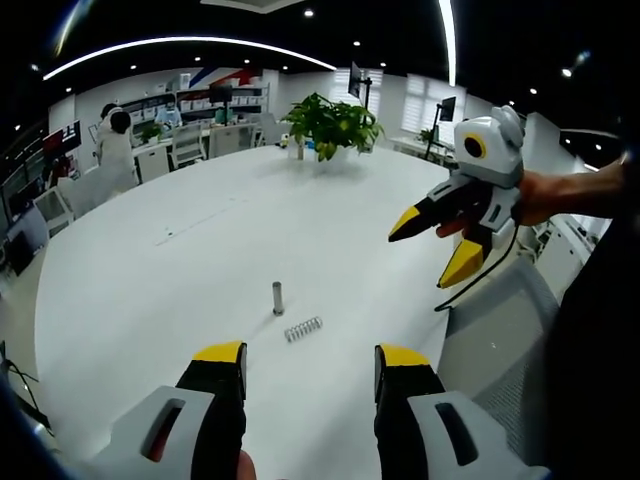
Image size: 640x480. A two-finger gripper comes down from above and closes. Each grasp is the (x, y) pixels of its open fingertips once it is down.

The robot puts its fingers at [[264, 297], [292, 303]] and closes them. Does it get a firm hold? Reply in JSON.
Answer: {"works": true}

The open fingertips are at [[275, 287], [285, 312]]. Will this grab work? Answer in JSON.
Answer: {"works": true}

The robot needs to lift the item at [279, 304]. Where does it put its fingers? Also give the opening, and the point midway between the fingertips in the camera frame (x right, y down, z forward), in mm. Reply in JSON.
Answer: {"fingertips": [[270, 286], [286, 314]], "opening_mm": 53, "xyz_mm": [-50, 68, 275]}

